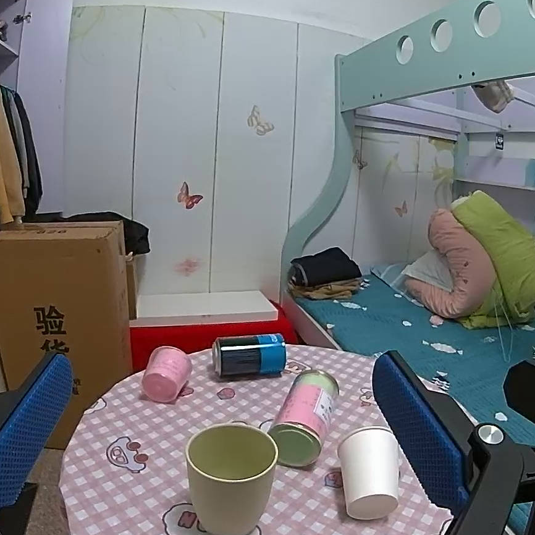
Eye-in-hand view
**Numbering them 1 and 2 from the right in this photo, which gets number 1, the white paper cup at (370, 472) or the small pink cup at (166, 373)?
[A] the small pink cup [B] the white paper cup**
B

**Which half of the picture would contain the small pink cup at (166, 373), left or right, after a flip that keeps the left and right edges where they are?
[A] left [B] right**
A

